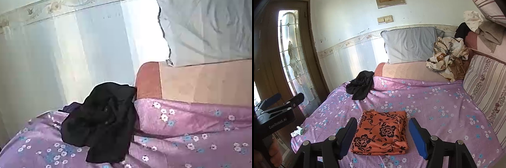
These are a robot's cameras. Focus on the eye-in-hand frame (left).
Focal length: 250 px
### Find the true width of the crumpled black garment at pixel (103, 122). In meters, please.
0.239 m, roughly.

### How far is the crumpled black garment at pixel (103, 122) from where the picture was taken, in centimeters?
Approximately 87.6 cm.

